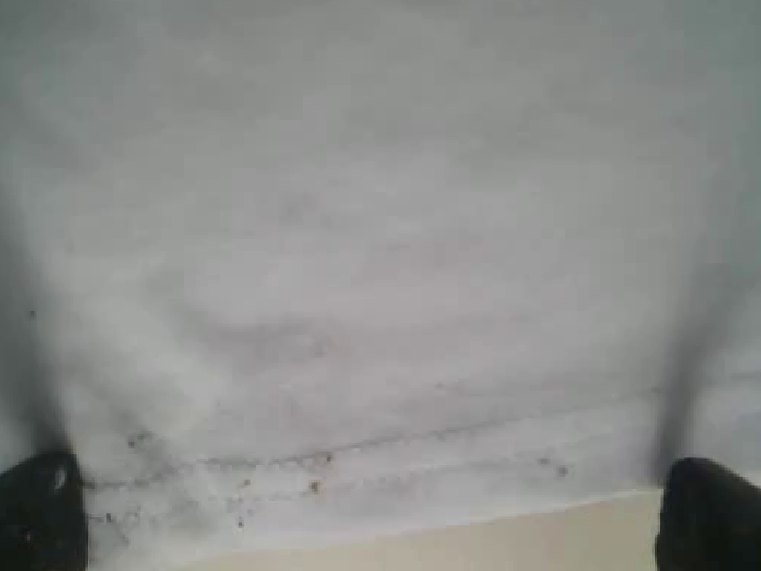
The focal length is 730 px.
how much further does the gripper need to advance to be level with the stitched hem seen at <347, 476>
1.5cm
